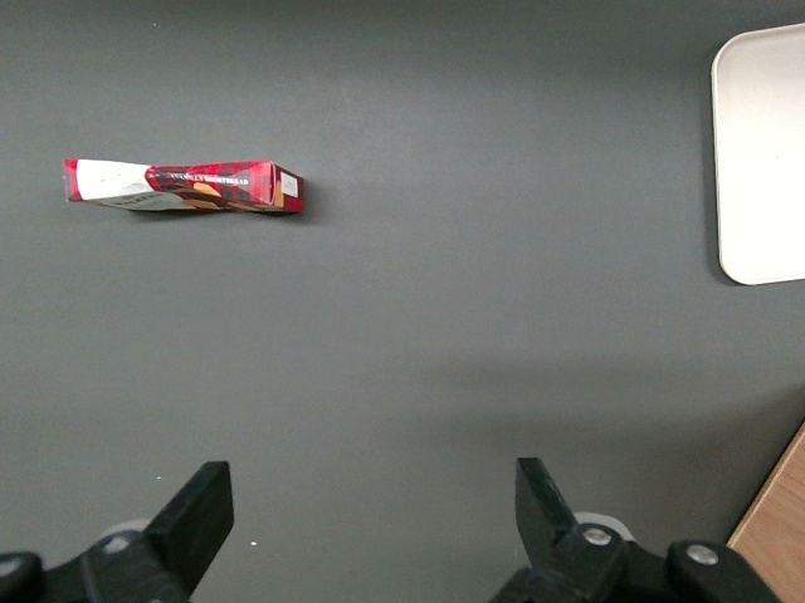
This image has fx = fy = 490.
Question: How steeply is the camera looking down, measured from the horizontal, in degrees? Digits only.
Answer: 83

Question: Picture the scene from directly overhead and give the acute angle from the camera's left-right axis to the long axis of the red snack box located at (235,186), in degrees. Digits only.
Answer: 2

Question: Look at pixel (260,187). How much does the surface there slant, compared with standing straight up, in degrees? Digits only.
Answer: 85

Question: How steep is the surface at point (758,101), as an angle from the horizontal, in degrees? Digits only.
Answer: 0

